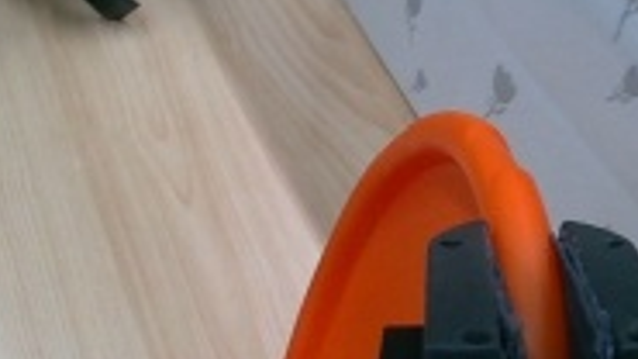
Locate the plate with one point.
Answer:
(360,308)

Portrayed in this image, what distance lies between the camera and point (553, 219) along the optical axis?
1.100 feet

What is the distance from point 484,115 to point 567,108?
2.89 inches

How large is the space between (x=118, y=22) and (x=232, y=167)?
0.137 meters

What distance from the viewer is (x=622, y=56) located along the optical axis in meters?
0.263

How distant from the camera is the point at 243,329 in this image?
363 millimetres

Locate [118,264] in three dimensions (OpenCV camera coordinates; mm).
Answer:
(-94, 42, 385)

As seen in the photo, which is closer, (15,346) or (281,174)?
(15,346)

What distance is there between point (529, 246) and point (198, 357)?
27.4cm

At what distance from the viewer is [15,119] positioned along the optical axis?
0.443 meters

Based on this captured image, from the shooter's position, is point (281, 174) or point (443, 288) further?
point (281, 174)

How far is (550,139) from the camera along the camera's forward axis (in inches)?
12.68

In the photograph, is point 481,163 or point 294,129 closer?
point 481,163

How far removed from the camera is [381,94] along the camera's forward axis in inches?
18.50

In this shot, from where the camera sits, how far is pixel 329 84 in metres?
0.473

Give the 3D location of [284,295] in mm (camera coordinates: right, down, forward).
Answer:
(-16, 57, 375)

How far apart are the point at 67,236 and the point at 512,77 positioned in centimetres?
22.9

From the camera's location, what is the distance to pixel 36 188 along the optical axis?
0.414m
